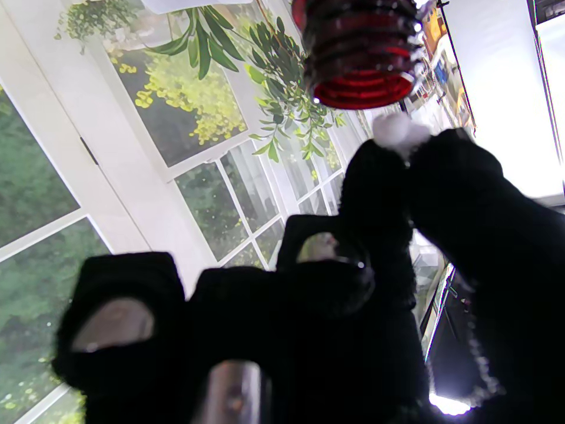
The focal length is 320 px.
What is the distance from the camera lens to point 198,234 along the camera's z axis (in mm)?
529

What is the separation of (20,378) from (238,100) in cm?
51.0

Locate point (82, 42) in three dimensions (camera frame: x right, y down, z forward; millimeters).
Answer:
(-260, -220, 407)

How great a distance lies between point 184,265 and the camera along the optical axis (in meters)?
0.509

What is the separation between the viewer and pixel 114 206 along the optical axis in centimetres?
43.0

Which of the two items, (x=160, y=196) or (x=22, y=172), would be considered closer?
(x=22, y=172)

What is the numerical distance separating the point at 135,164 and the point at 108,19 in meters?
0.198

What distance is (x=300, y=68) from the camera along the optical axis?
77.3cm

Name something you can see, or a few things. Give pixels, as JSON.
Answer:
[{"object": "cotton ball", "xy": [392, 131]}]

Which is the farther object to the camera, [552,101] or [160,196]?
[552,101]

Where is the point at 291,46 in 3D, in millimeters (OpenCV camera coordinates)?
(20, -390, 755)

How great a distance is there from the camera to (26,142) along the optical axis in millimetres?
362

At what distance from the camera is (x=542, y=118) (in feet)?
9.616

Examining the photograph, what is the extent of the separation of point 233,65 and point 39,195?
0.390 meters

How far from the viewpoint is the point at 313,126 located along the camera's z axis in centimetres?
78.9

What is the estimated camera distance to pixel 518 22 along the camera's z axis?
2724mm

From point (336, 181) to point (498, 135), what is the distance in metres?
3.093
